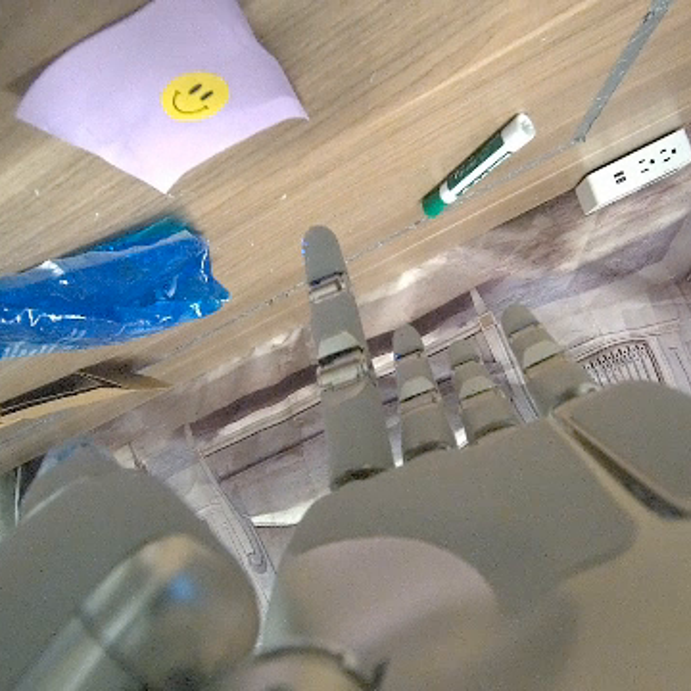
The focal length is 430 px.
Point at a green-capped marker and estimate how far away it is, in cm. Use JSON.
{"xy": [478, 162], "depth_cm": 33.4}
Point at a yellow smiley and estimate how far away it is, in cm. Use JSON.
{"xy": [173, 89], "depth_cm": 14.7}
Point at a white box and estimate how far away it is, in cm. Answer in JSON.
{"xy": [632, 169], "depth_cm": 60.1}
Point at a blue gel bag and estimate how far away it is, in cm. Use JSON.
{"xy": [39, 309], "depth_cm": 22.7}
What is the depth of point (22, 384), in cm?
40.1
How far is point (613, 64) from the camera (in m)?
0.294
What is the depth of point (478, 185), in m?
0.432
